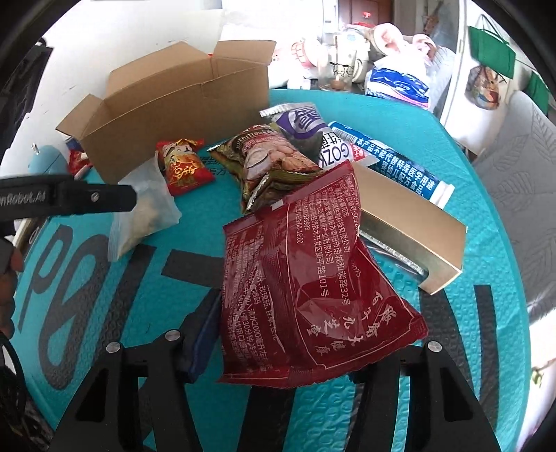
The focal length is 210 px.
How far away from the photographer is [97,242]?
0.547 feet

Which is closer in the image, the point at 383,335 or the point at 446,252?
the point at 383,335

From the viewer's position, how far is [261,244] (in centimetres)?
10.4

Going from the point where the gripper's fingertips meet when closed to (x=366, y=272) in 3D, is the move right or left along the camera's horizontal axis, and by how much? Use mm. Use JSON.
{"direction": "right", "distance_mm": 35}

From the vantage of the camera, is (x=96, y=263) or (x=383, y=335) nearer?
(x=383, y=335)

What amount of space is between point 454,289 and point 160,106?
0.309m

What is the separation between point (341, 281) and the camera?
78 millimetres

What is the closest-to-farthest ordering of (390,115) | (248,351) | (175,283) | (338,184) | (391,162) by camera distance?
(248,351) → (338,184) → (175,283) → (391,162) → (390,115)

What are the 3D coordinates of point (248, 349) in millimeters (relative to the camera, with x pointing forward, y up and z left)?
(84, -49, 11)

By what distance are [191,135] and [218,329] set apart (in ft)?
0.707

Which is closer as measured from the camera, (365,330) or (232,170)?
(365,330)

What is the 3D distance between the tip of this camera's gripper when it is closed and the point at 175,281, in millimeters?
71

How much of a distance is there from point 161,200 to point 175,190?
0.101 feet

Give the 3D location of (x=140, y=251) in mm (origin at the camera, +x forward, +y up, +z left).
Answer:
(156, -12, 113)

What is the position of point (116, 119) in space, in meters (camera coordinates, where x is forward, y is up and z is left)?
(0.146, 0.118, 0.156)

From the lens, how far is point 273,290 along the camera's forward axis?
8.7cm

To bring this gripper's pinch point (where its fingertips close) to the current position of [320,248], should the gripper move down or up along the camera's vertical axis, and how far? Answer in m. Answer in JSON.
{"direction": "up", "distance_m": 0.032}

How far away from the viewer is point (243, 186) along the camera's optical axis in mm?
154

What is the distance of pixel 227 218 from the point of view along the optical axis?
16.8 cm

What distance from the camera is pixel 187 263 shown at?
0.480 feet

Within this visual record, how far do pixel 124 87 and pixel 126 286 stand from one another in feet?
1.263

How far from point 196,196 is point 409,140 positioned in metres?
0.279

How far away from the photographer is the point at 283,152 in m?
0.139

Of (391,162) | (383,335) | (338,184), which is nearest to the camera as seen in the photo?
(383,335)

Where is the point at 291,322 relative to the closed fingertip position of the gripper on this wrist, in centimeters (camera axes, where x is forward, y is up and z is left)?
(-5.1, 0.4, -0.6)

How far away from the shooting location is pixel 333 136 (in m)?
0.162

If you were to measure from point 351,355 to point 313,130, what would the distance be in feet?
0.562
